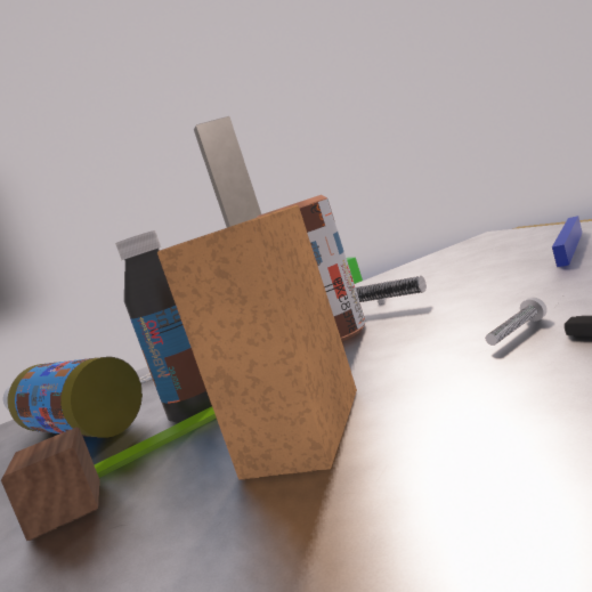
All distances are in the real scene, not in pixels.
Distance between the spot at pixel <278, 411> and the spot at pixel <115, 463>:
139 mm
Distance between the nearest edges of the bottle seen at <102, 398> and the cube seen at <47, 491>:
59 mm
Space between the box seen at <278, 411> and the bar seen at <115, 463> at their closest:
44 mm
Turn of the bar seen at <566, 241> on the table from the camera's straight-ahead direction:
37°
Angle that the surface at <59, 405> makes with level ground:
75°
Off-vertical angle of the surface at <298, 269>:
0°
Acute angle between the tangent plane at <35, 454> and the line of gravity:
90°
